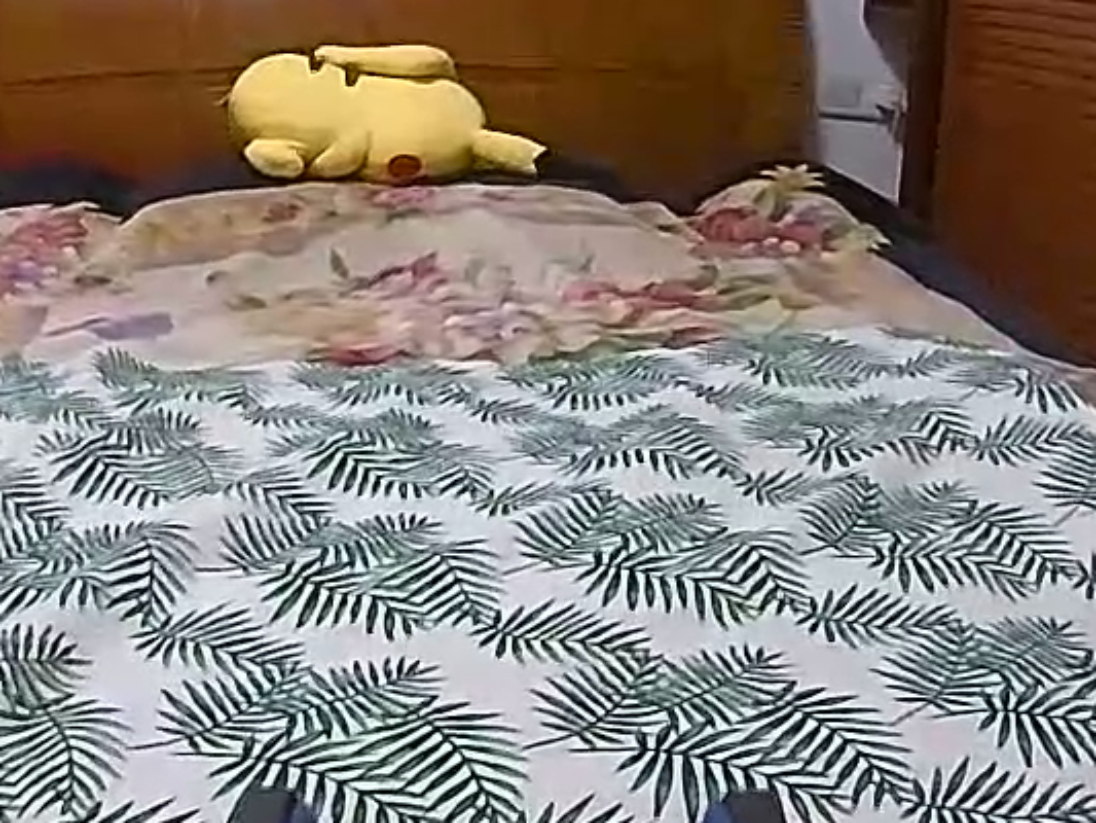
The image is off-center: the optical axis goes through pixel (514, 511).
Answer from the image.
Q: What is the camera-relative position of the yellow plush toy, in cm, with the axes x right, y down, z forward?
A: [-21.1, -57.6, 180.6]
